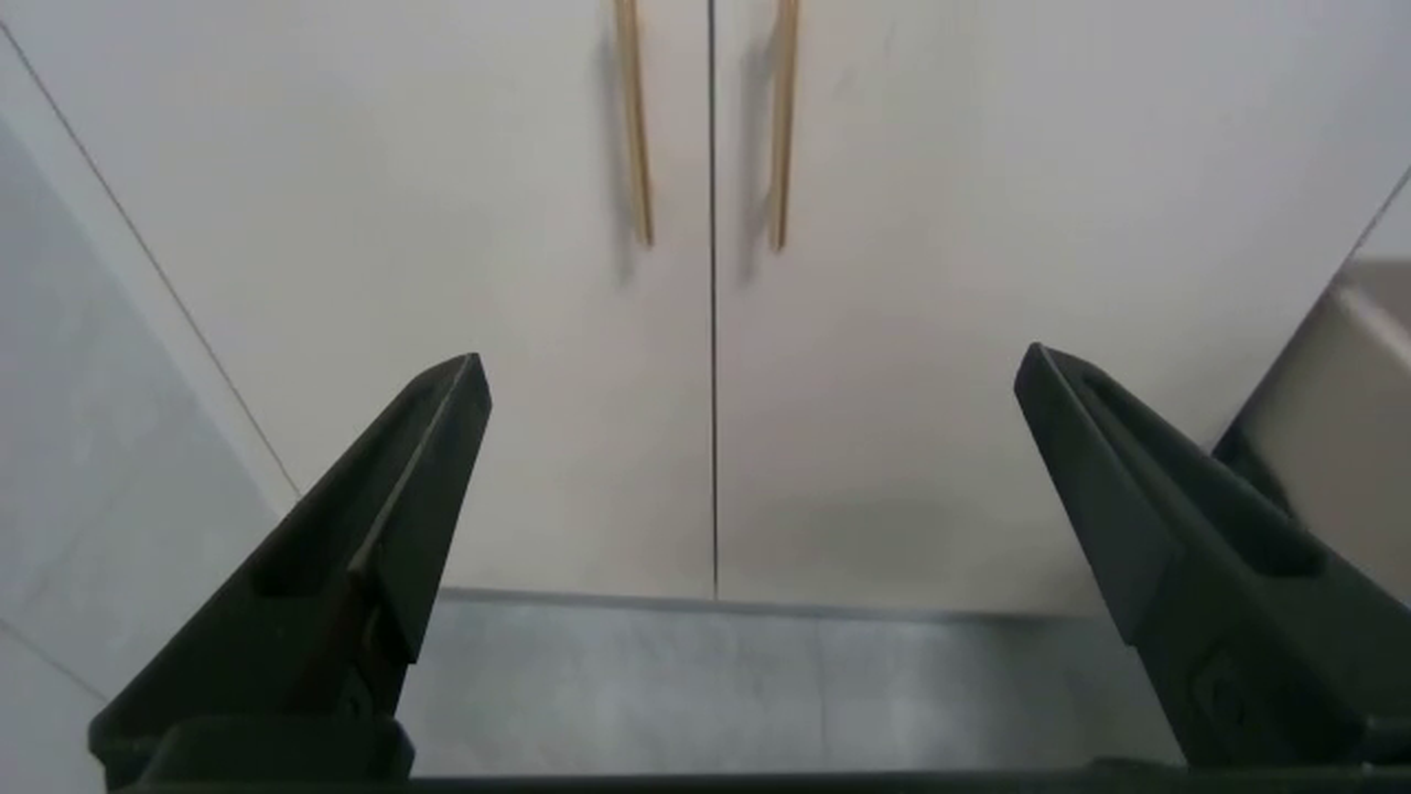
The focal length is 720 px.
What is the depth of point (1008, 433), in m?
0.527
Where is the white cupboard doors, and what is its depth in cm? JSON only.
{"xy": [927, 265], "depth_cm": 43.2}
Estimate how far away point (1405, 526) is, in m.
0.469
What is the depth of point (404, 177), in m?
0.411
